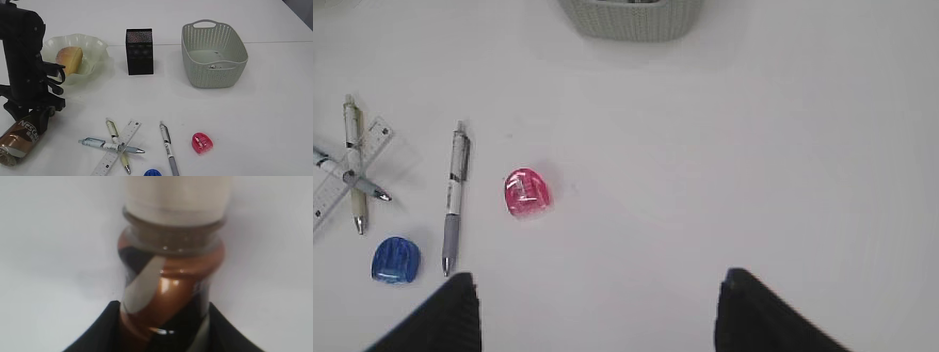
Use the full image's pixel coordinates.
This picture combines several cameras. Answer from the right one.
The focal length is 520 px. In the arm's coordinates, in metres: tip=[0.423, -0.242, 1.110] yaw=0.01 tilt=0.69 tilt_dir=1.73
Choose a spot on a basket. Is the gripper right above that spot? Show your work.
Basket: at (629, 7)
Where the gripper would land: (637, 303)
Error right in the image ≈ 0.003 m
Error up in the image ≈ 0.246 m
Image right, in the arm's axes = (cos(yaw), sin(yaw)) = (cos(0.01), sin(0.01)) = (1.000, 0.010)
Image up, in the arm's axes = (-sin(yaw), cos(yaw)) = (-0.010, 1.000)
Move = error right · image right + error up · image up = 0.003 · (1.000, 0.010) + 0.246 · (-0.010, 1.000) = (0.001, 0.246) m
New position = tip + move = (0.423, -0.242) + (0.001, 0.246) = (0.424, 0.004) m
Distance to move = √(0.001² + 0.246²) = 0.246 m
Lined up (within 0.02 m)? 0.246 ≥ 0.02, so no
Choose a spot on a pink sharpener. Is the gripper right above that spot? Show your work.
Pink sharpener: at (525, 193)
Where the gripper would land: (637, 303)
Error right in the image ≈ -0.097 m
Error up in the image ≈ 0.097 m
Image right, in the arm's axes = (cos(yaw), sin(yaw)) = (cos(0.01), sin(0.01)) = (1.000, 0.010)
Image up, in the arm's axes = (-sin(yaw), cos(yaw)) = (-0.010, 1.000)
Move = error right · image right + error up · image up = -0.097 · (1.000, 0.010) + 0.097 · (-0.010, 1.000) = (-0.098, 0.096) m
New position = tip + move = (0.423, -0.242) + (-0.098, 0.096) = (0.325, -0.146) m
Distance to move = √((-0.098)² + 0.096²) = 0.137 m
Lined up (within 0.02 m)? 0.137 ≥ 0.02, so no
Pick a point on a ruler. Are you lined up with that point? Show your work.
Ruler: at (331, 191)
Where the gripper would land: (637, 303)
Error right in the image ≈ -0.282 m
Error up in the image ≈ 0.107 m
Image right, in the arm's axes = (cos(yaw), sin(yaw)) = (cos(0.01), sin(0.01)) = (1.000, 0.010)
Image up, in the arm's axes = (-sin(yaw), cos(yaw)) = (-0.010, 1.000)
Move = error right · image right + error up · image up = -0.282 · (1.000, 0.010) + 0.107 · (-0.010, 1.000) = (-0.283, 0.104) m
New position = tip + move = (0.423, -0.242) + (-0.283, 0.104) = (0.140, -0.138) m
Distance to move = √((-0.283)² + 0.104²) = 0.302 m
Lined up (within 0.02 m)? 0.302 ≥ 0.02, so no
